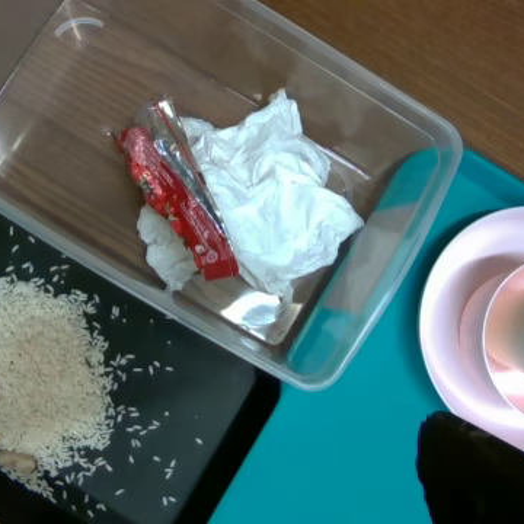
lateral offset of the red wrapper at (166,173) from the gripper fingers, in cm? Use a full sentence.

For the fingers to line up with the red wrapper at (166,173), the hand should shift 2.0cm to the left.

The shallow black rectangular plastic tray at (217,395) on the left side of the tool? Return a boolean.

False

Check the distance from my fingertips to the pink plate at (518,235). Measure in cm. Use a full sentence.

From the fingertips, the distance to the pink plate at (518,235) comes to 38.2cm.

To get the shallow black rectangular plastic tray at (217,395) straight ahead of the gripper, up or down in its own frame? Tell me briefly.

Move the gripper down.

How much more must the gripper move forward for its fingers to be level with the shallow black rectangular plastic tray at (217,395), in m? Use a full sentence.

For the fingertips to be even with the shallow black rectangular plastic tray at (217,395), the arm must advance 0.210m.

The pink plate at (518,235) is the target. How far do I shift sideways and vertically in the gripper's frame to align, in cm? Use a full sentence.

It's 25.6cm to the right and 7.1cm down in the gripper's frame.

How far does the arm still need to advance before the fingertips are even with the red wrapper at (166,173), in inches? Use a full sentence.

The approach depth from the fingertips to the red wrapper at (166,173) is about 9.7in.

